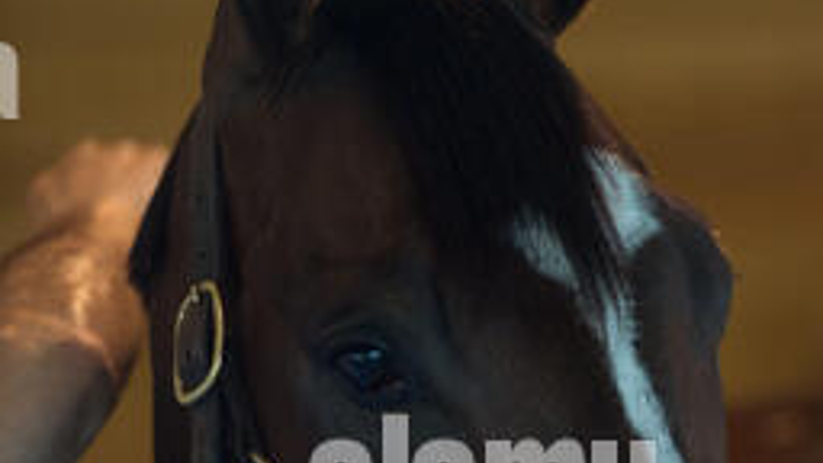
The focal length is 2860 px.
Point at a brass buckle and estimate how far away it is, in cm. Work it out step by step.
Position in the image: (217, 342)
Endpoints: (188, 406), (207, 284)
Size in pixels = sqrt((207 - 188)^2 + (406 - 284)^2) = 123 px
Actual size: about 6.3 cm
Depth = focal length * actual size / size in pixels = 2860 * 6.3 / 123 = 146.5 cm
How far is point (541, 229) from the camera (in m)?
1.321
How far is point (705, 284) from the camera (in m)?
1.385
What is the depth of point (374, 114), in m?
1.393
